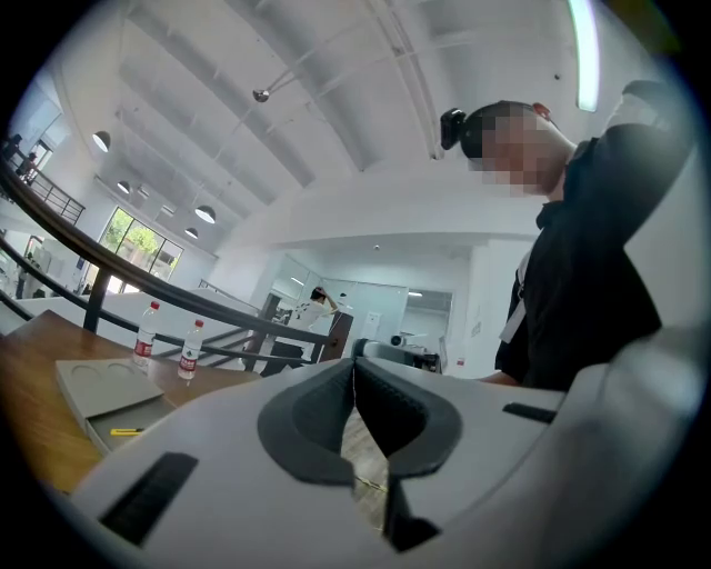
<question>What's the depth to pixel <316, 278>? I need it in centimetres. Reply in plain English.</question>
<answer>Relative to the camera, pixel <316, 278> sits at a depth of 441.2 centimetres.</answer>
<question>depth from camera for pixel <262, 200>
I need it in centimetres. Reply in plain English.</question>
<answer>Seen from the camera, pixel <262, 200> lies at a depth of 356.2 centimetres.</answer>
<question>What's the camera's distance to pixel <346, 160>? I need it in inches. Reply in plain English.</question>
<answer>Relative to the camera, pixel <346, 160> sits at a depth of 86.5 inches.</answer>
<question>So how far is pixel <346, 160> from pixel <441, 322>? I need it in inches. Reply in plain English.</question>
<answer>The vector from pixel <346, 160> to pixel <441, 322> has a length of 129.5 inches.</answer>
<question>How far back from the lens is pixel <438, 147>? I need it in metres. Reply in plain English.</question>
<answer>In camera coordinates, pixel <438, 147> has a depth of 1.560 metres.</answer>
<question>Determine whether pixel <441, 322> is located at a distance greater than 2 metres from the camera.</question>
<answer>Yep</answer>
